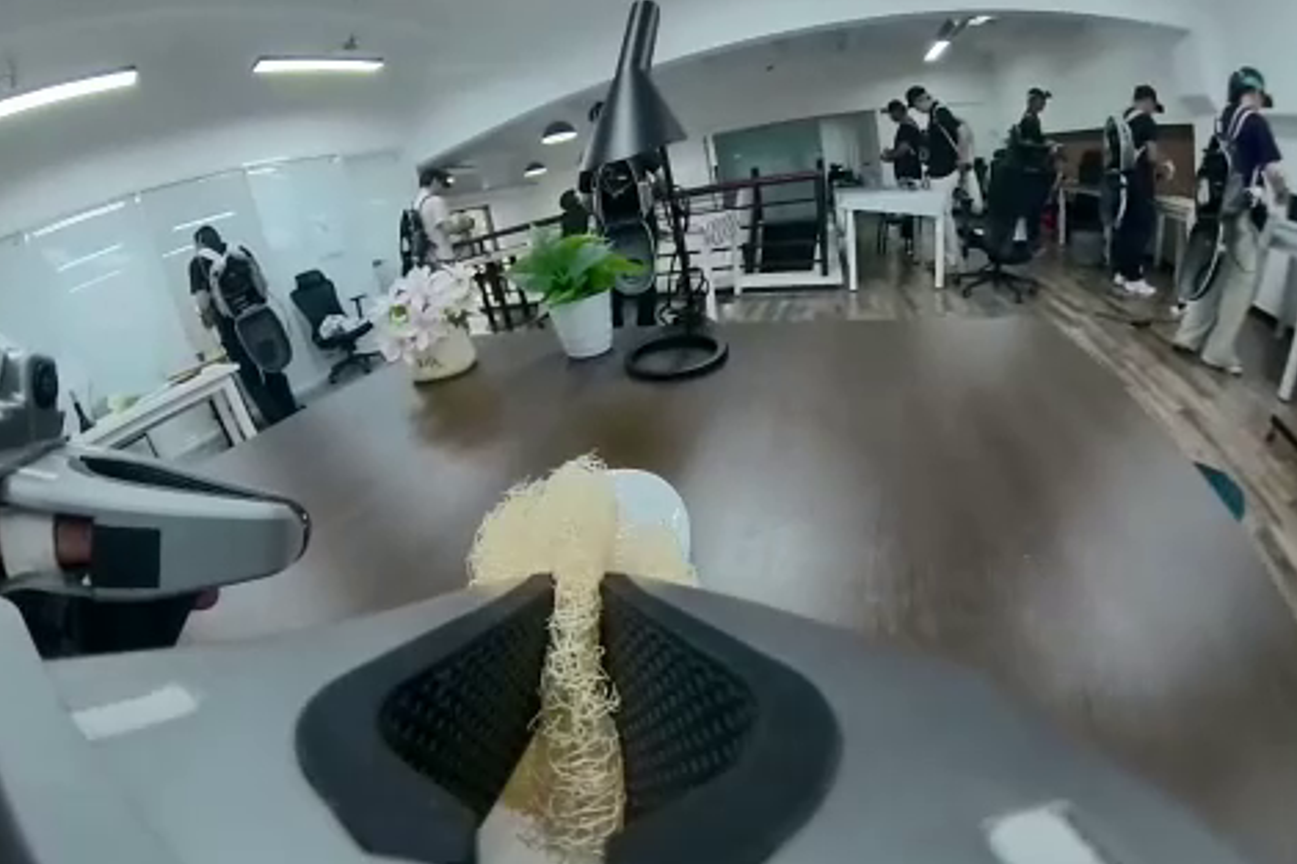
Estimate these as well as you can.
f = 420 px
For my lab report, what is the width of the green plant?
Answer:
~0.122 m
